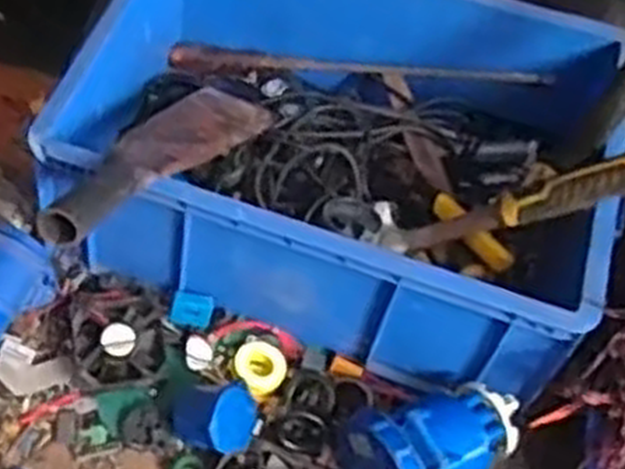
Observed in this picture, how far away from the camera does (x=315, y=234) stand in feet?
2.658

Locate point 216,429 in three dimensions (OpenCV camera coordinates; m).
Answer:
(-0.080, 0.158, 0.801)

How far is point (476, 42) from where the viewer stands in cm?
105.7

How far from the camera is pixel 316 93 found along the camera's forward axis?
1.074 m

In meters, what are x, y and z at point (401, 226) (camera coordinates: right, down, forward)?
(0.085, -0.008, 0.982)

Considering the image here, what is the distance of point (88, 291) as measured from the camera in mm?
911

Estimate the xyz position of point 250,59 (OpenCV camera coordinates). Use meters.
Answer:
(-0.072, -0.199, 1.121)

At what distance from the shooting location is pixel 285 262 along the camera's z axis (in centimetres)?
89.8

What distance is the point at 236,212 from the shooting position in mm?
805

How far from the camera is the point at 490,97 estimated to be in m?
1.061

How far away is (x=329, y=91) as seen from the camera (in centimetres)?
107.9

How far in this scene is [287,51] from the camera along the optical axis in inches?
44.40

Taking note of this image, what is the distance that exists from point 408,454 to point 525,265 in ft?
0.997

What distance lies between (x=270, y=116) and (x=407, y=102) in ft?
0.496

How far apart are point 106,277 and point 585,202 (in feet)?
1.403

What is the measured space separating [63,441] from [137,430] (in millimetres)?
68

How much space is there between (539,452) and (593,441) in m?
0.092

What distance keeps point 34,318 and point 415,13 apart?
0.514 metres
